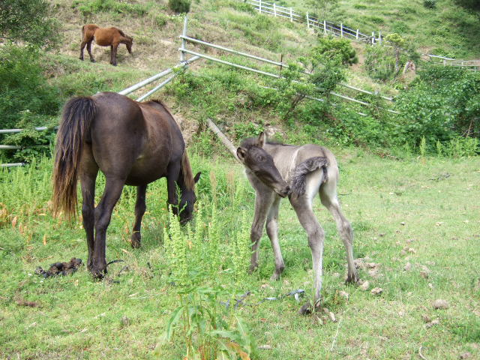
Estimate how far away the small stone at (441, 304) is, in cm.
415.6
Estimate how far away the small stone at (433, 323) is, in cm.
389.3
